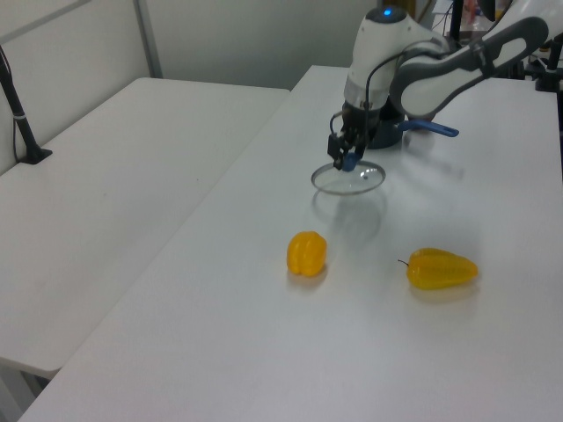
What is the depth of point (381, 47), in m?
0.944
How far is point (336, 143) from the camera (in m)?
1.097
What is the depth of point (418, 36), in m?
0.944
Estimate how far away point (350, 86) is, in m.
1.028
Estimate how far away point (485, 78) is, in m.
0.876
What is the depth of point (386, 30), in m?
0.923
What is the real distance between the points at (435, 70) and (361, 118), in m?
0.214
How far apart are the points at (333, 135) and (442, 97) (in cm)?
26.1
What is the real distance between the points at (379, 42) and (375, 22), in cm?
3.5
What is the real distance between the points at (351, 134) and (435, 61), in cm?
26.5
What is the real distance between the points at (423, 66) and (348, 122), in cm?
22.8
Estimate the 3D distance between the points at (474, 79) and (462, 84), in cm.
2.0
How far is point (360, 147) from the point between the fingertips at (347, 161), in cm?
4.1
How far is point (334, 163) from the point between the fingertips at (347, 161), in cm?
4.3
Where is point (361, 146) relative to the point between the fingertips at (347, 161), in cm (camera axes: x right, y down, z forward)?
3.0, -3.2, -1.3
